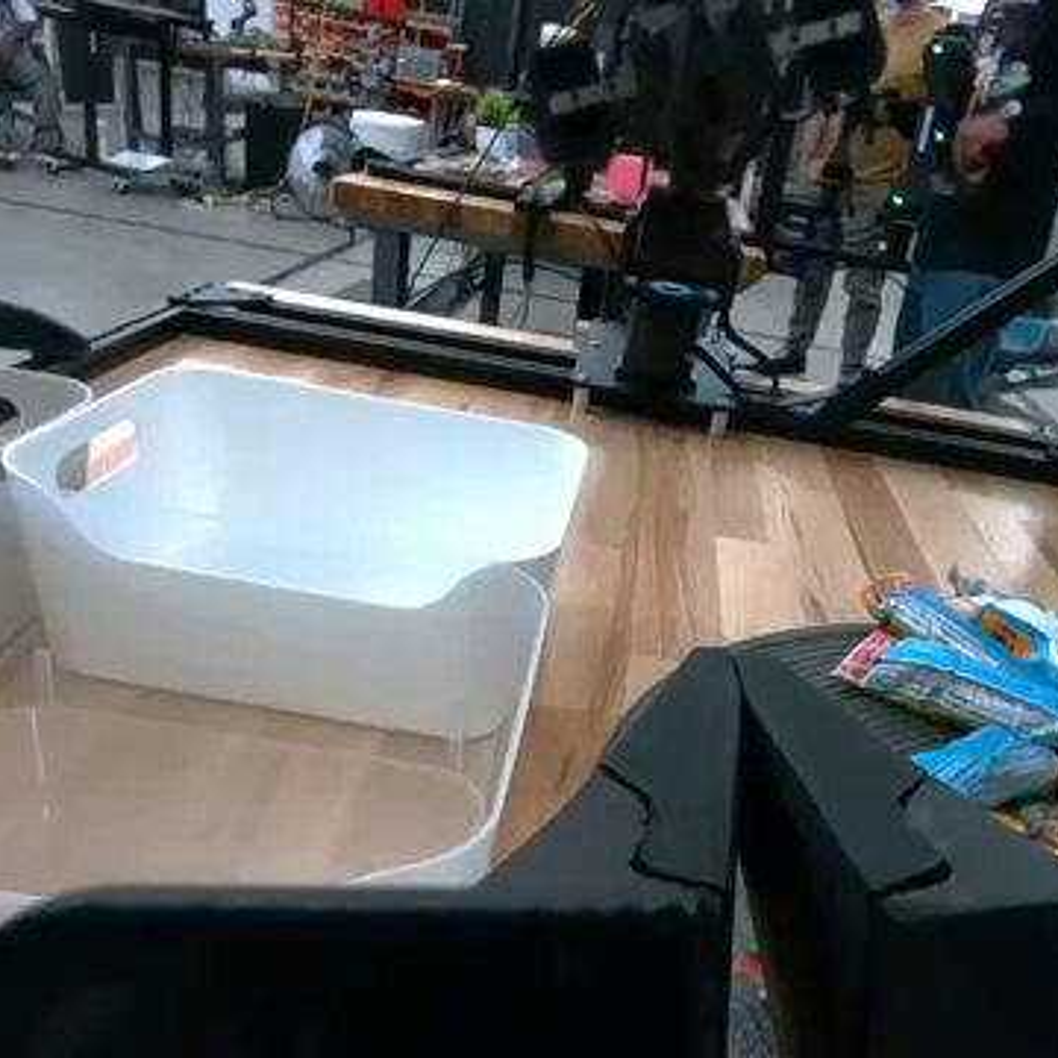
[request] If the image were rotated a full 360 degrees, which side would the blue wrapper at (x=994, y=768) be on, right or left?
[reply] right
[request] Which side should I shove the blue wrapper from, right or left, so it slides out of the frame across the more distant side edge?
[reply] right
